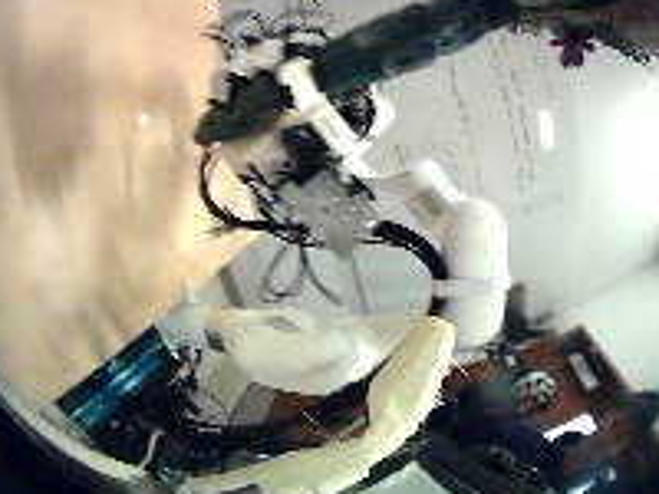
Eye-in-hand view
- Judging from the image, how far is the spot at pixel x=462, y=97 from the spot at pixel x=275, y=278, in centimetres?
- Approx. 136.5 cm
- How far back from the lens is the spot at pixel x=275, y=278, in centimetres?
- Approx. 153.2 cm
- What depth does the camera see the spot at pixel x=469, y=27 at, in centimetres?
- Approx. 8.7 cm
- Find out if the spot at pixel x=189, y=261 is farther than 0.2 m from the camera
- Yes
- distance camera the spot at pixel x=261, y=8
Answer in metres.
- Approx. 0.807 m
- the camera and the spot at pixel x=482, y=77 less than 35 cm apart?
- No
